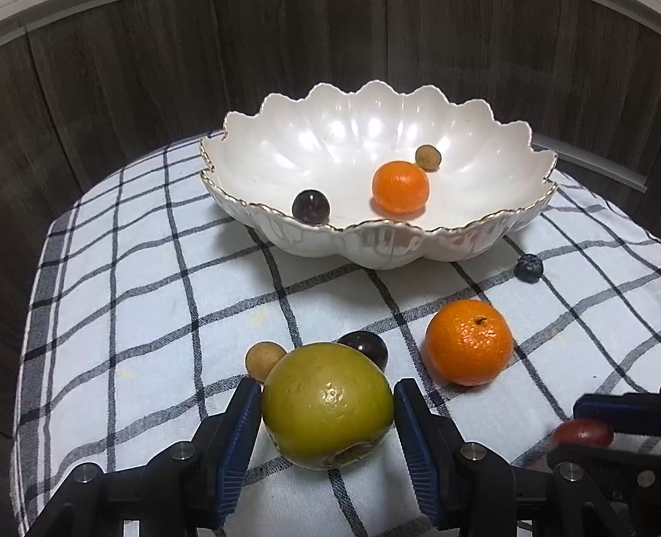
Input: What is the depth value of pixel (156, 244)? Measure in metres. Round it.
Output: 0.26 metres.
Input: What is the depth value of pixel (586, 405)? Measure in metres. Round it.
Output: 0.11 metres.
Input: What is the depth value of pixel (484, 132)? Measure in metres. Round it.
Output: 0.30 metres.
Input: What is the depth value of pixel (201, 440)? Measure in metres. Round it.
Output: 0.08 metres.
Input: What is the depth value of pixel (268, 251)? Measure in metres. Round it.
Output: 0.25 metres.
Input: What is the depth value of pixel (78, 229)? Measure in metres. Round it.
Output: 0.30 metres.
